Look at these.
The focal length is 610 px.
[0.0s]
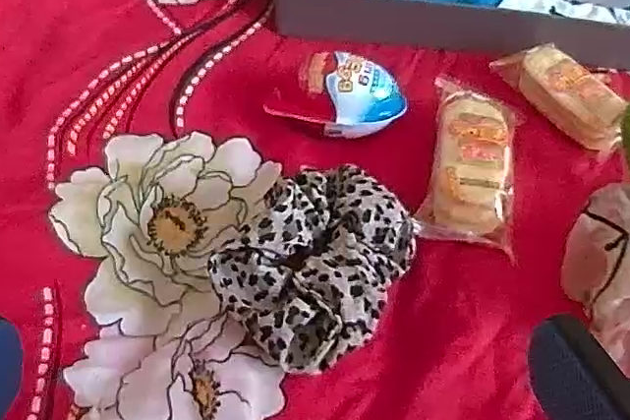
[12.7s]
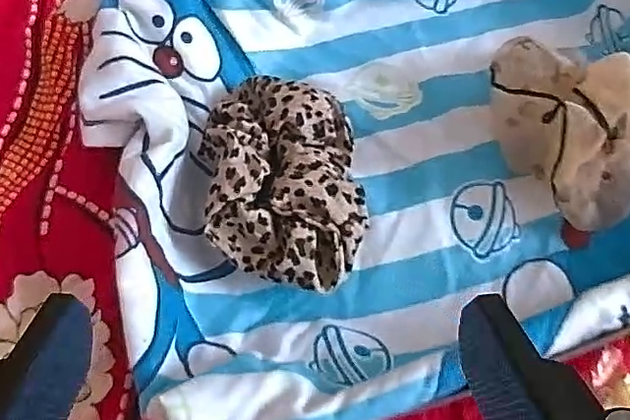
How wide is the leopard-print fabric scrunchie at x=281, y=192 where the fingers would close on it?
6.6 cm.

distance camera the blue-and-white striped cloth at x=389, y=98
32.1 cm.

